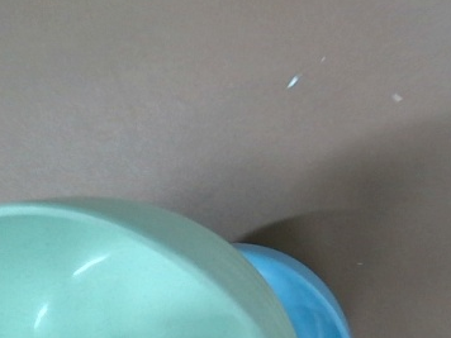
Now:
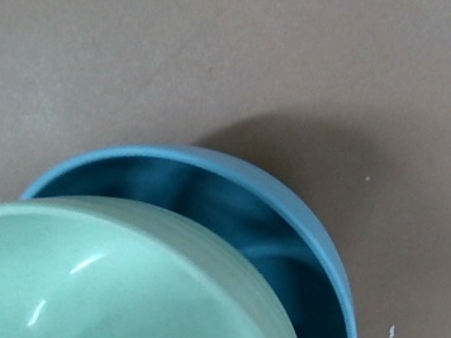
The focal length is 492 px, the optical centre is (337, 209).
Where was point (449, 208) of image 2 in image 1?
[417, 284]
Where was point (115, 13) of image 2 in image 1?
[190, 150]
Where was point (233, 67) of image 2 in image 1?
[268, 187]
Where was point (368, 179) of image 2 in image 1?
[360, 263]
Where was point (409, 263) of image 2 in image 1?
[391, 323]
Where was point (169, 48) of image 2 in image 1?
[225, 174]
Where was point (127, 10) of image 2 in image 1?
[198, 149]
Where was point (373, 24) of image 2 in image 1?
[362, 162]
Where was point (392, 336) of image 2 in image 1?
out of view
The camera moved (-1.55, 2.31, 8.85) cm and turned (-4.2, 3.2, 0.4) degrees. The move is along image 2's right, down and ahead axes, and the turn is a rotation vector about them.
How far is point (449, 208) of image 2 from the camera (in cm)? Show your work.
Same point in image 1: (417, 284)
Lens distortion: small
Without the rotation = (417, 284) rotated by (4.2, -3.2, -0.4) degrees = (389, 247)
Disparity in x = 389 − 449 = -60 px
Pixels from centre = 389 − 337 = 52 px
Depth = (focal length × move right − pixels from centre × move ahead) ÷ disparity = (492 × (-1.55) − 52 × 8.85) ÷ (-60) = (-762.6 − 460.2) ÷ (-60) = -1222.8 ÷ (-60) = 20.4 cm
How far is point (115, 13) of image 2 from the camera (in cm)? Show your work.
Same point in image 1: (190, 150)
Lens distortion: small
Without the rotation = (190, 150) rotated by (4.2, -3.2, -0.4) degrees = (157, 113)
Disparity in y = 113 − 13 = 100 px
Pixels from centre = 113 − 209 = -96 px
Depth = (focal length × move down − pixels from centre × move ahead) ÷ disparity = (492 × 2.31 − (-96) × 8.85) ÷ 100 = (1136.52 − (-849.6)) ÷ 100 = 1986.12 ÷ 100 = 19.9 cm
